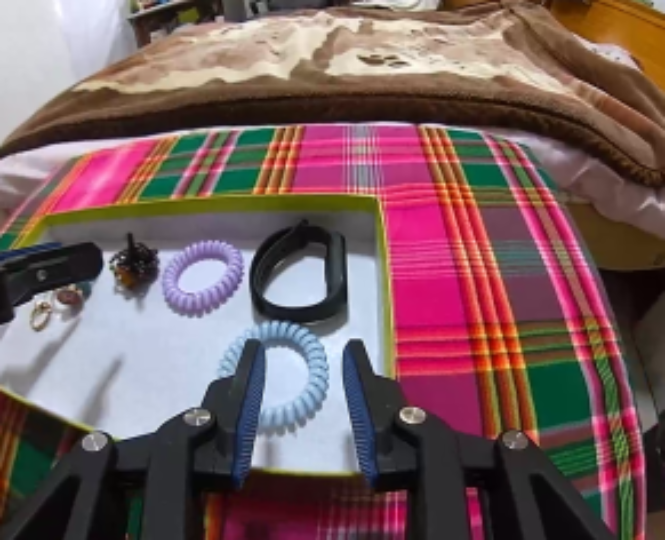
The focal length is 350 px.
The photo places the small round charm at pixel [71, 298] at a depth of 18.3 centimetres.
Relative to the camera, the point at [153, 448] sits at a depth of 6.1 centimetres.
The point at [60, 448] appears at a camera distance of 12.6 centimetres.
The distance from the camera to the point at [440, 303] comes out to 18.5 centimetres.
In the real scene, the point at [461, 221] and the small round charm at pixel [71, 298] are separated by 27.5 centimetres, point to point.
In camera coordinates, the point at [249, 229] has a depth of 21.6 centimetres.
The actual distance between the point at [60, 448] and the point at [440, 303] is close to 23.1 centimetres.
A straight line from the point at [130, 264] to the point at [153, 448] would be 16.0 centimetres long.
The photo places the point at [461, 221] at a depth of 22.7 centimetres.
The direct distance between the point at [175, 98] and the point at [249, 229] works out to 40.1 centimetres.
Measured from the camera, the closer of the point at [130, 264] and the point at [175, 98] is the point at [130, 264].
